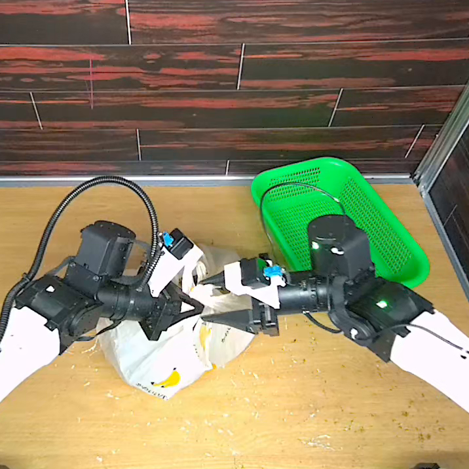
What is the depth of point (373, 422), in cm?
85.7
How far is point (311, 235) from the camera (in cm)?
57.9
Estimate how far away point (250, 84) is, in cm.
102.8
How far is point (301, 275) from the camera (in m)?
0.628
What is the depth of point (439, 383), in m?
0.505
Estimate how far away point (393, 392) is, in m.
0.891
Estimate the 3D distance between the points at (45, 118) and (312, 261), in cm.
75.5
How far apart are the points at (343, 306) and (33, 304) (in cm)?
36.3
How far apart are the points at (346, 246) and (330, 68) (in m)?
0.587
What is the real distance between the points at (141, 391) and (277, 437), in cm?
26.2
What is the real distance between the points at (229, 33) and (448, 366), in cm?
70.7
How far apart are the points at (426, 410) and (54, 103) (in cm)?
96.3
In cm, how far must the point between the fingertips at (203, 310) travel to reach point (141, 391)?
17.9
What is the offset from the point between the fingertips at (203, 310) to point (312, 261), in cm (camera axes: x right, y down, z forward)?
12.9, -8.3, -12.8
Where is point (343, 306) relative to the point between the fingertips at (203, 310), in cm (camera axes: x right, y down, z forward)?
15.7, -3.2, -15.8
